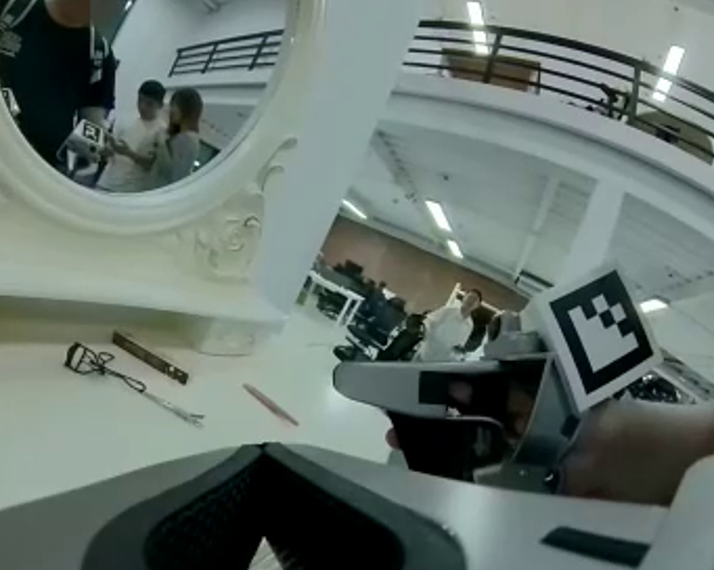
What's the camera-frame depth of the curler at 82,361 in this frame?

26.0 cm

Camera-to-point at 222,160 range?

49.7 cm

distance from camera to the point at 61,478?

14.7 cm

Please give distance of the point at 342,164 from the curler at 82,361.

74.9 cm

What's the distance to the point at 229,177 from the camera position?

49.5 cm

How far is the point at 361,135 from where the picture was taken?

86.4 cm

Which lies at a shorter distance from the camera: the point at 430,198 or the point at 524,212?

the point at 524,212

